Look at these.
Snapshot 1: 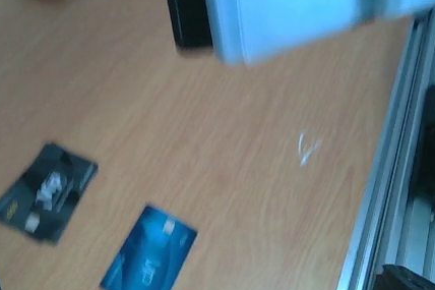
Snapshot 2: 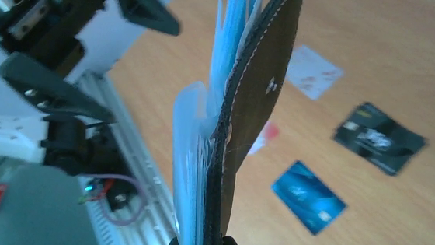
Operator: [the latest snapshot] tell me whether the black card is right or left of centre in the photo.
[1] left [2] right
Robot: [2]
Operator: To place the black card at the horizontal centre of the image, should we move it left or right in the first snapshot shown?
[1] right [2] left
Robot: [1]
